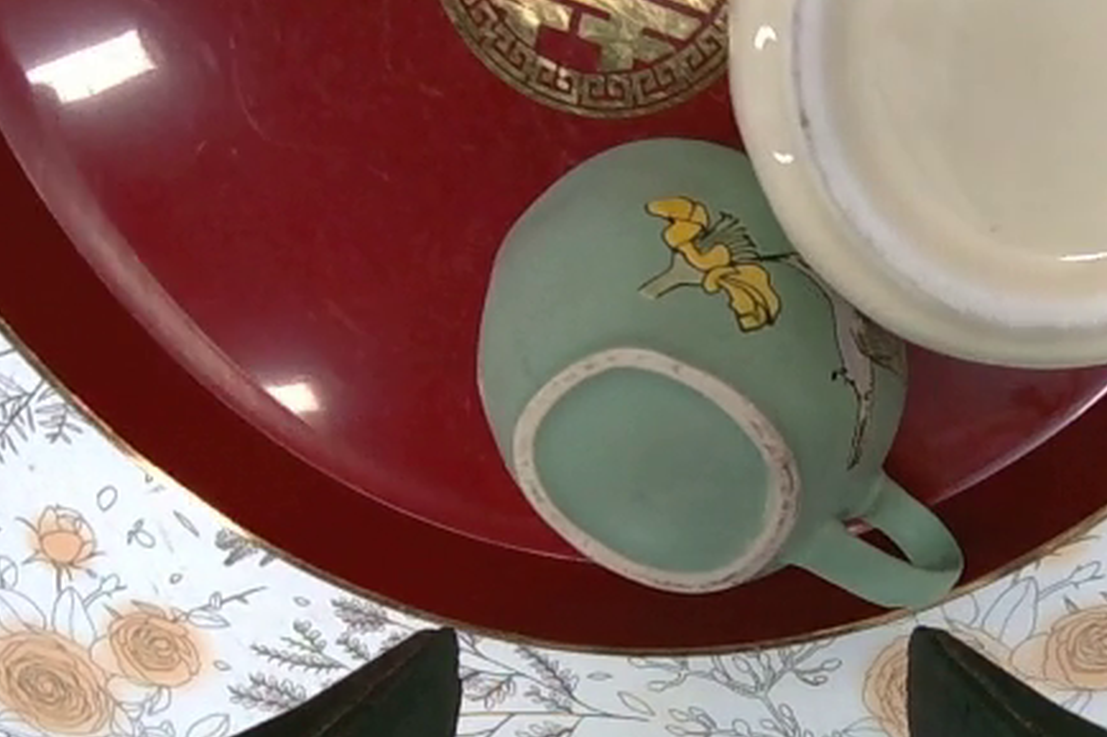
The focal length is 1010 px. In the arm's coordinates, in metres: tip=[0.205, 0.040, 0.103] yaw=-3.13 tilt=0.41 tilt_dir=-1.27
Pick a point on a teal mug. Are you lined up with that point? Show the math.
Teal mug: pixel (692, 406)
Going straight down, the gripper lands at: (704, 548)
Error right in the picture ≈ -0.002 m
Error up in the picture ≈ 0.026 m
Picture right, in the arm's axes = (cos(yaw), sin(yaw)) = (cos(-3.13), sin(-3.13)) = (-1.000, -0.012)
Picture up, in the arm's axes = (-sin(yaw), cos(yaw)) = (0.012, -1.000)
Move = error right × picture right + error up × picture up = -0.002 × (-1.000, -0.012) + 0.026 × (0.012, -1.000) = (0.002, -0.026) m
New position = tip + move = (0.205, 0.040) + (0.002, -0.026) = (0.207, 0.014) m
Length of the move = √(0.002² + (-0.026)²) = 0.026 m
Lined up (within 0.02 m)? 0.026 ≥ 0.02, so no
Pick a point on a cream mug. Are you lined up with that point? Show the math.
Cream mug: pixel (1059, 131)
Going straight down, the gripper lands at: (704, 548)
Error right in the picture ≈ 0.045 m
Error up in the picture ≈ 0.071 m
Picture right, in the arm's axes = (cos(yaw), sin(yaw)) = (cos(-3.13), sin(-3.13)) = (-1.000, -0.012)
Picture up, in the arm's axes = (-sin(yaw), cos(yaw)) = (0.012, -1.000)
Move = error right × picture right + error up × picture up = 0.045 × (-1.000, -0.012) + 0.071 × (0.012, -1.000) = (-0.044, -0.072) m
New position = tip + move = (0.205, 0.040) + (-0.044, -0.072) = (0.161, -0.032) m
Length of the move = √((-0.044)² + (-0.072)²) = 0.084 m
Lined up (within 0.02 m)? 0.084 ≥ 0.02, so no
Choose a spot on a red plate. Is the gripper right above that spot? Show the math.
Red plate: pixel (284, 118)
Going straight down, the gripper lands at: (704, 548)
Error right in the picture ≈ -0.095 m
Error up in the picture ≈ 0.064 m
Picture right, in the arm's axes = (cos(yaw), sin(yaw)) = (cos(-3.13), sin(-3.13)) = (-1.000, -0.012)
Picture up, in the arm's axes = (-sin(yaw), cos(yaw)) = (0.012, -1.000)
Move = error right × picture right + error up × picture up = -0.095 × (-1.000, -0.012) + 0.064 × (0.012, -1.000) = (0.096, -0.063) m
New position = tip + move = (0.205, 0.040) + (0.096, -0.063) = (0.301, -0.023) m
Length of the move = √(0.096² + (-0.063)²) = 0.115 m
Lined up (within 0.02 m)? 0.115 ≥ 0.02, so no
